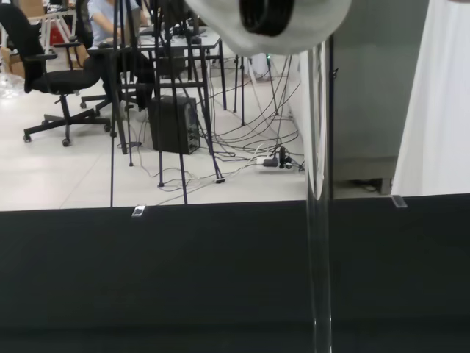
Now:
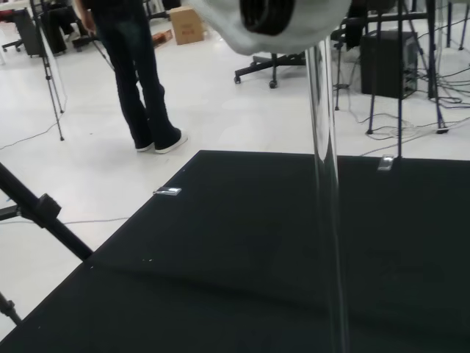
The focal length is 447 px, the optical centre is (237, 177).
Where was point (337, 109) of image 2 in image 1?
[131, 165]
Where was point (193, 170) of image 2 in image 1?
out of view
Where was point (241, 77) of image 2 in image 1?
[31, 135]
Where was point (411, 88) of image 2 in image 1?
[195, 145]
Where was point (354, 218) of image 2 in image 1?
[108, 256]
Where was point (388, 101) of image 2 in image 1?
[175, 156]
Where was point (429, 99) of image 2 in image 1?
[210, 154]
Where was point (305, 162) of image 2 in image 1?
[73, 215]
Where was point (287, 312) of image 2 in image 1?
[43, 336]
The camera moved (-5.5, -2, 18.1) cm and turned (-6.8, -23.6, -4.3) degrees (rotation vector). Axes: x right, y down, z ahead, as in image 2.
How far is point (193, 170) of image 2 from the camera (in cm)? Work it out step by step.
Match in image 1: out of view, so can't triangulate
Depth ≈ 78.7 cm
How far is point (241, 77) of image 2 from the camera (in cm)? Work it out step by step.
Match in image 1: (31, 135)
Lens distortion: small
Without the rotation = (31, 135) rotated by (6.8, 23.6, 4.3) degrees = (232, 79)
Disparity in x = 232 - 241 = -9 px, too small to triangulate
Depth ≈ 356.5 cm
